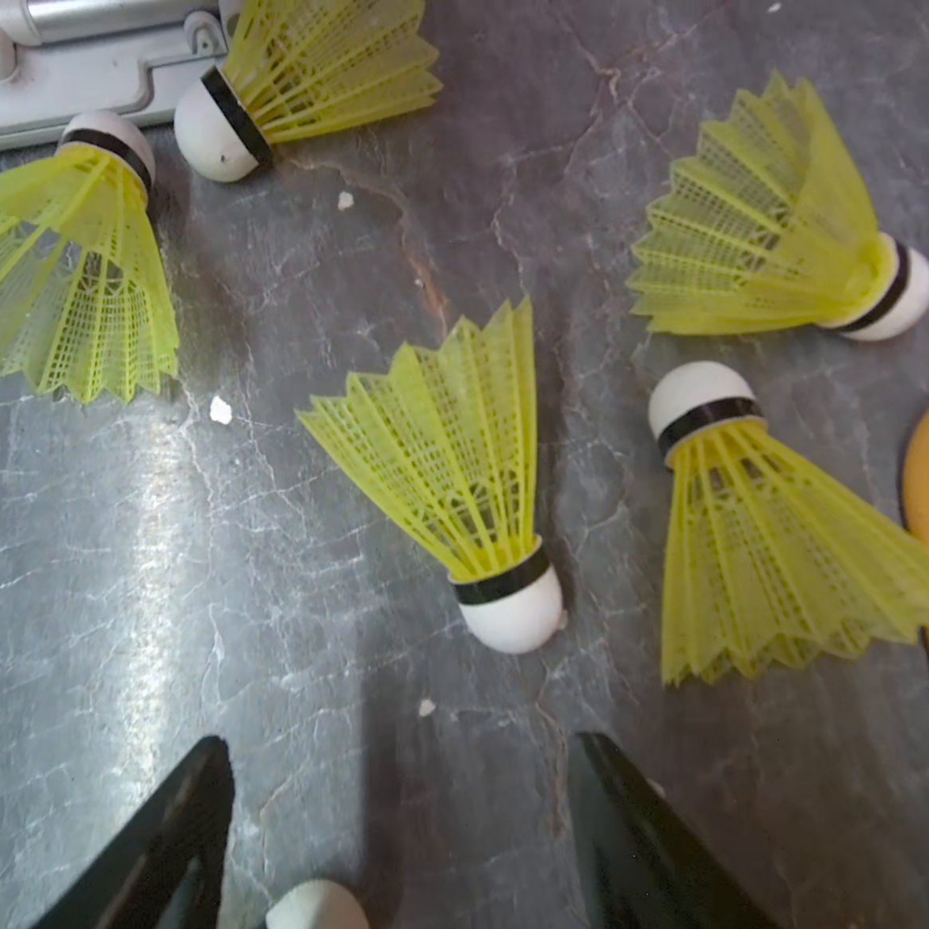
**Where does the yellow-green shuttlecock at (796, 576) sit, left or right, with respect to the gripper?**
Going by the photo, right.

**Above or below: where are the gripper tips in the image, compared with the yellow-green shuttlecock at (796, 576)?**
In the image, the gripper tips are below the yellow-green shuttlecock at (796, 576).

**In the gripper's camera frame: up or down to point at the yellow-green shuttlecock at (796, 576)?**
Up, in its own frame.

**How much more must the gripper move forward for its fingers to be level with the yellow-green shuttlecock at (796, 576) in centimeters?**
Something like 3 cm.

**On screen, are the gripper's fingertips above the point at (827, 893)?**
Yes.

